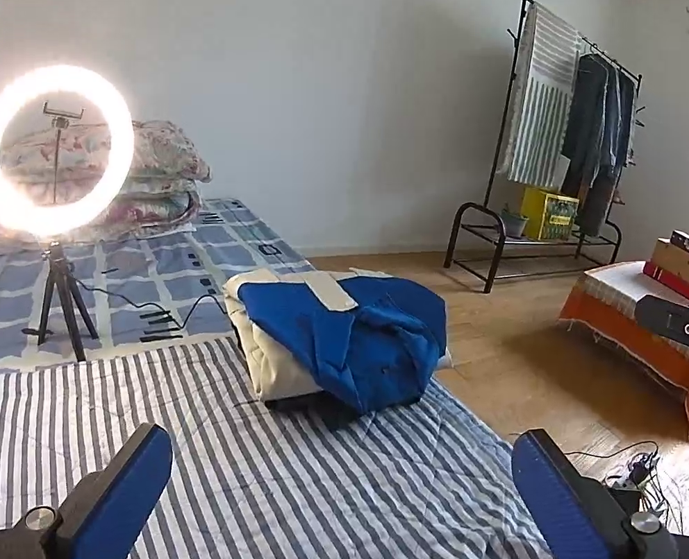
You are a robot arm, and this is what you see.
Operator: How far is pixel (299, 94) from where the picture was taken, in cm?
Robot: around 183 centimetres
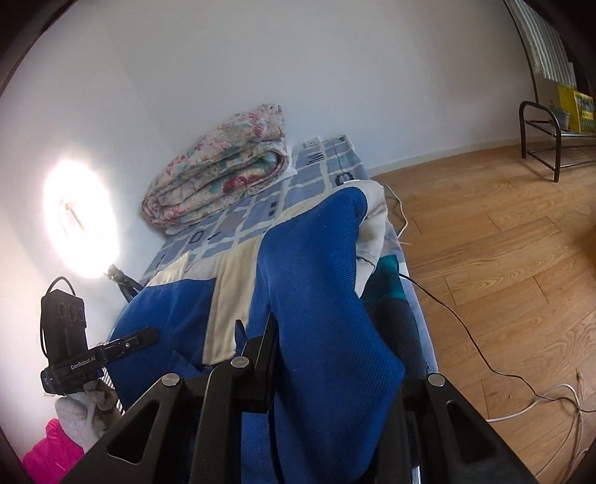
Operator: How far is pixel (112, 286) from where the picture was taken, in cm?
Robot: around 72 centimetres
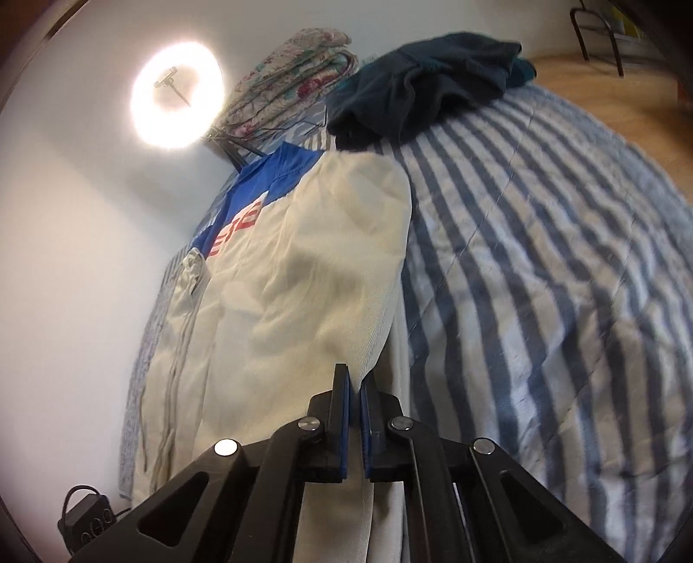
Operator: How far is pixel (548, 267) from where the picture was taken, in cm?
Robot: around 13 centimetres
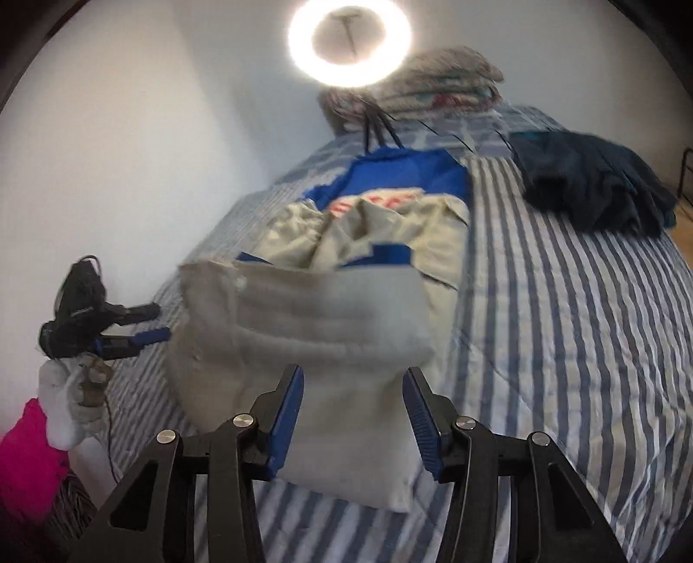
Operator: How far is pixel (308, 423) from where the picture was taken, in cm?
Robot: around 18 centimetres
